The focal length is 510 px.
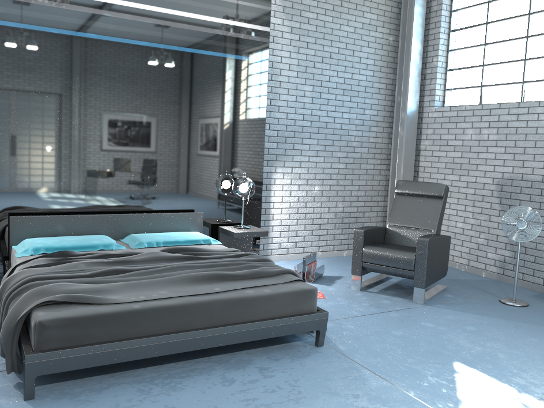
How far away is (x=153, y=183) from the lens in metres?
5.25

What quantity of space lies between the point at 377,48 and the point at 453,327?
12.9 feet

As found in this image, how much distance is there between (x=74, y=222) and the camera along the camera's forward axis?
4.77 m

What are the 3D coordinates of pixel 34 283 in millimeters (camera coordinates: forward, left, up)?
(3197, 1487, -496)

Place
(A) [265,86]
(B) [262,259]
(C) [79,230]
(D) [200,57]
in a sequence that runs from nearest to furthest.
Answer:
(B) [262,259] → (C) [79,230] → (D) [200,57] → (A) [265,86]

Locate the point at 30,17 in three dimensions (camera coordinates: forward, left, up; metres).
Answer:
(4.51, 2.15, 1.66)

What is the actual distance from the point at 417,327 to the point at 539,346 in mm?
880

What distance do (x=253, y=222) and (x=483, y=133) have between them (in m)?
2.88

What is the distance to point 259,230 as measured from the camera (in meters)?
5.40

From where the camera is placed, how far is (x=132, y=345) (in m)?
2.88

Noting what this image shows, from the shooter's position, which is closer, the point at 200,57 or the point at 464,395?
the point at 464,395

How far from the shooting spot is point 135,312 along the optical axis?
2.94m

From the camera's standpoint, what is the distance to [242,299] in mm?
3288

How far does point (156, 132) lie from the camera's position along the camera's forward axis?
5201 millimetres

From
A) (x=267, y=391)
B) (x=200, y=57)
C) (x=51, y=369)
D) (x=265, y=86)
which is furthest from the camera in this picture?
(x=265, y=86)

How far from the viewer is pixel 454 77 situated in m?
6.59

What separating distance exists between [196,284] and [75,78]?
2544 mm

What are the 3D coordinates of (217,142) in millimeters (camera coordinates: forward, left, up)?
(5550, 593, 668)

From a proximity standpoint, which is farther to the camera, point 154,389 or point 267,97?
point 267,97

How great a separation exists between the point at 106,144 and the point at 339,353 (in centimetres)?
300

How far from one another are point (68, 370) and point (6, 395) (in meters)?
0.35

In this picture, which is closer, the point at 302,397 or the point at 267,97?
the point at 302,397

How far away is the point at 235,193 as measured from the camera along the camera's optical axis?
17.9 ft
